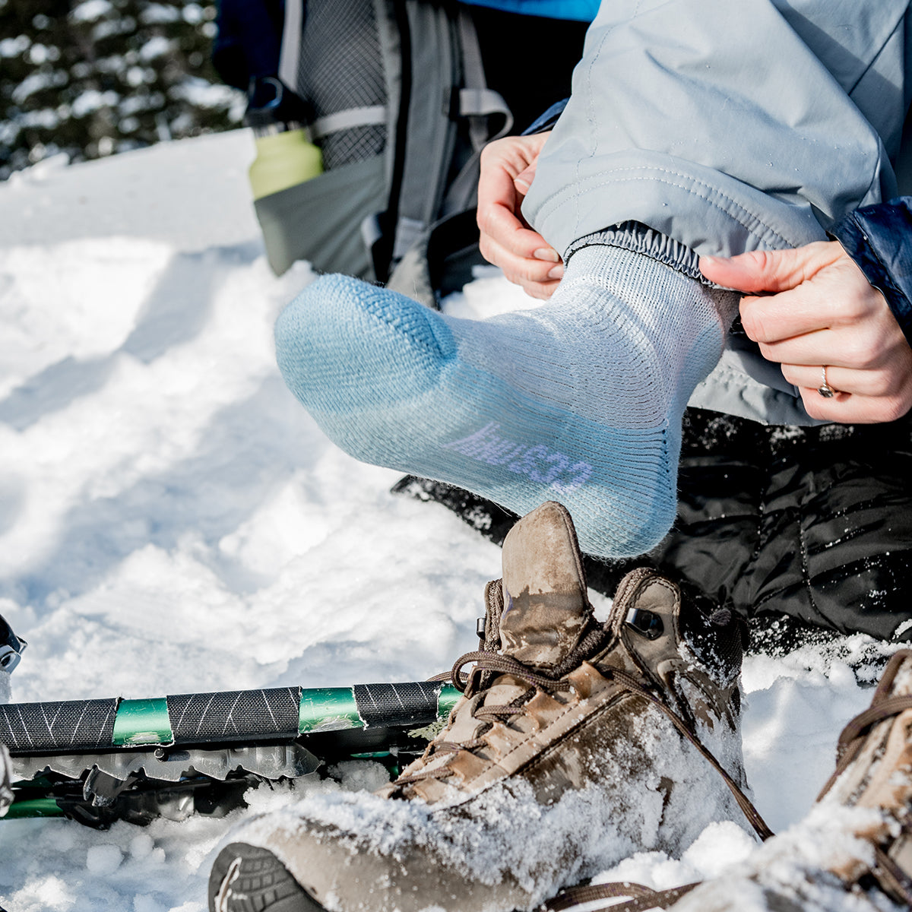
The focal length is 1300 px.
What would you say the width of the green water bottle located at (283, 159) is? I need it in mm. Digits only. 74
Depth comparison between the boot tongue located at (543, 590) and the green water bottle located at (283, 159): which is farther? green water bottle
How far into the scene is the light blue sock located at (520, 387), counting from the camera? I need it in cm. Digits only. 65.9
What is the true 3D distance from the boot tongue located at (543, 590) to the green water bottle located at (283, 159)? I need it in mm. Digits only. 804
